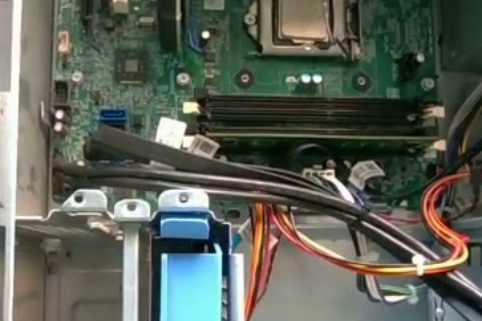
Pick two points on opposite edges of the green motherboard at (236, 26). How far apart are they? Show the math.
Actual size ~ 24.3 cm
Opposite edges: (57, 26), (433, 26)
Size in pixels = 433 - 57 = 376 px
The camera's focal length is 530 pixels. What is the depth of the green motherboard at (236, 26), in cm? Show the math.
Depth = focal length * actual size / size in pixels = 530 * 24.3 / 376 = 34.3 cm
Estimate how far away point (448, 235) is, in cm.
27.4
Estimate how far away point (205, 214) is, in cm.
18.2
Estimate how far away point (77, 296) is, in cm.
33.0
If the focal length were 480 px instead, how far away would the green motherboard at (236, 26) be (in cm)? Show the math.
Depth = focal length * actual size / size in pixels = 480 * 24.3 / 376 = 31.0 cm
